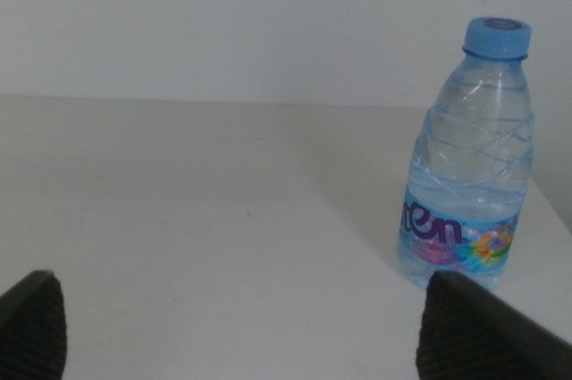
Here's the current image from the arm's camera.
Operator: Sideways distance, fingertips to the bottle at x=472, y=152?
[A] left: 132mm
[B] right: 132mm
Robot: B
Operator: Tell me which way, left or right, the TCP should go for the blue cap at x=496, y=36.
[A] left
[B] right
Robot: B
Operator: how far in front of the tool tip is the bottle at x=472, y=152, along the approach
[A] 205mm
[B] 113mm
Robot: A
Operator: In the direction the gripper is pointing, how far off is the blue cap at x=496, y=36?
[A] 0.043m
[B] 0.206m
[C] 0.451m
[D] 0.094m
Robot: B
